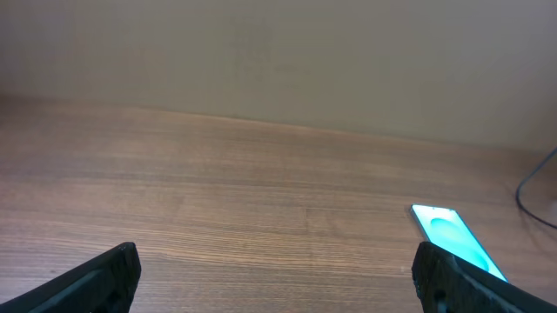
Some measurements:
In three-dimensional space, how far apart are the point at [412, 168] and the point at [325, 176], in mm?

188 millimeters

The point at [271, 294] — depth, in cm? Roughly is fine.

27 centimeters

